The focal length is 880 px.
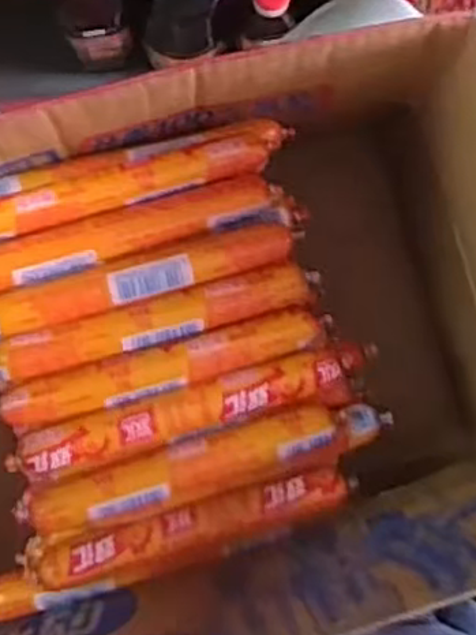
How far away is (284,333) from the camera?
43.0 centimetres

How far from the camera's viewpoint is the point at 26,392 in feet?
1.35

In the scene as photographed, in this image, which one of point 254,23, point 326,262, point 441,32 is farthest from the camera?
point 254,23

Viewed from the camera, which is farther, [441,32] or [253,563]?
[253,563]

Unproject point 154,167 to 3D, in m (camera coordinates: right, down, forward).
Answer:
(-0.040, -0.072, 0.422)

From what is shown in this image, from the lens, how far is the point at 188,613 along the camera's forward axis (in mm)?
426

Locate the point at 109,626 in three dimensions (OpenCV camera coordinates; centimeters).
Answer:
(-6.1, 14.2, 43.2)

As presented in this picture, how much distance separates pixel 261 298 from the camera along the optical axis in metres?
0.43

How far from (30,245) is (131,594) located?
18.0 centimetres

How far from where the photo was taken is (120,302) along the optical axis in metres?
0.42

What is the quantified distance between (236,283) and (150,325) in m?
0.05

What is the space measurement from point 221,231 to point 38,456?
0.446ft

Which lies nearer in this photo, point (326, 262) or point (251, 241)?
point (251, 241)

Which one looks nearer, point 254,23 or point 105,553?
point 105,553

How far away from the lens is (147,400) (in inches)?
16.55

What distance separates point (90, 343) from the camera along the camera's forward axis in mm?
419

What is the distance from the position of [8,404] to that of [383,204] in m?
0.30

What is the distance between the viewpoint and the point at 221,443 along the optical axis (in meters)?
0.42

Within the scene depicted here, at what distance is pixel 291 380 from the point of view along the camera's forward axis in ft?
1.41

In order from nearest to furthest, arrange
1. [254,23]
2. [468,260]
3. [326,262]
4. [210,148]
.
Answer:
[210,148]
[468,260]
[326,262]
[254,23]

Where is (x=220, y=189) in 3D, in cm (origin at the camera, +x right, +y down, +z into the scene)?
(-0.8, -6.2, 42.9)

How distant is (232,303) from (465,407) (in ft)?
0.70

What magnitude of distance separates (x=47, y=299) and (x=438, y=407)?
29.5 cm
